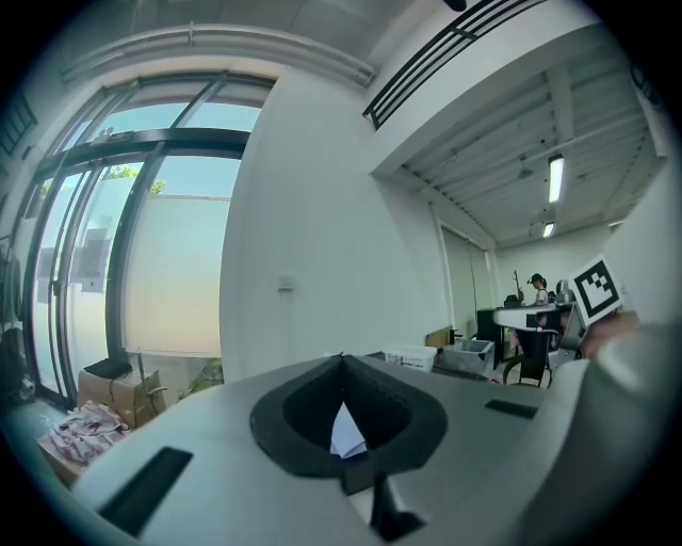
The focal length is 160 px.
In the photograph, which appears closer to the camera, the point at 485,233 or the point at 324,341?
the point at 324,341

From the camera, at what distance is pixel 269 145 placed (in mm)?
1016

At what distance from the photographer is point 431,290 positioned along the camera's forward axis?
5.619 ft

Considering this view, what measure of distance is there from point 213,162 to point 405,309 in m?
2.322

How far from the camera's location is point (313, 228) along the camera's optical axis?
1103 mm

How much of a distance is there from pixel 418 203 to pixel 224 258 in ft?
7.206

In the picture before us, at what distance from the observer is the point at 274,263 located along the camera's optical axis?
36.97 inches

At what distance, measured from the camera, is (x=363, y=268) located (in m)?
1.266

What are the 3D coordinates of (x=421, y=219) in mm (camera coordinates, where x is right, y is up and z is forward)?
(1051, 724, 1855)

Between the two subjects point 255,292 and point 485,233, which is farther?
point 485,233

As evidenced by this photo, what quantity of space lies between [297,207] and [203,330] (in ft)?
3.680

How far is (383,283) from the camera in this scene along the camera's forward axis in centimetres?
134.5

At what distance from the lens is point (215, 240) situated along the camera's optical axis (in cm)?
104.7

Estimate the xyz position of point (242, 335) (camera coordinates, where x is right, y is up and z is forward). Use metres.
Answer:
(-0.537, -0.332, 0.787)

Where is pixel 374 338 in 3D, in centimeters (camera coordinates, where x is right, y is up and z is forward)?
(28.4, -50.2, 121.8)

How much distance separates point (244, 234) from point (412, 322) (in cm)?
160.0

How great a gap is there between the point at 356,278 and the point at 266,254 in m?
0.659

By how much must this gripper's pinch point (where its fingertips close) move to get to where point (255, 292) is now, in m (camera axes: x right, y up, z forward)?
(-0.489, -0.044, 0.751)

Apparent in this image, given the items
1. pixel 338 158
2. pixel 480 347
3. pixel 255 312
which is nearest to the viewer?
pixel 255 312

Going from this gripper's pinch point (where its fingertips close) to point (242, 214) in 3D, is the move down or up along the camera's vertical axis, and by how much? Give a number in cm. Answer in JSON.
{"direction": "up", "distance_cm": 43.0}

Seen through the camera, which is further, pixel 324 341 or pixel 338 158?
pixel 338 158

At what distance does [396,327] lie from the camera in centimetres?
135.3

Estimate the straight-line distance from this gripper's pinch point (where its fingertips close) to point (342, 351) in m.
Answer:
1.071

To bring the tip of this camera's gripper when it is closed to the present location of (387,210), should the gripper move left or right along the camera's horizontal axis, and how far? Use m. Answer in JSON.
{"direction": "right", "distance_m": 0.483}

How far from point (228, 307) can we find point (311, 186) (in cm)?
102.6

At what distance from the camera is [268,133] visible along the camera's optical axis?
1.026m

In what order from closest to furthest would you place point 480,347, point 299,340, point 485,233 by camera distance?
point 299,340 < point 480,347 < point 485,233
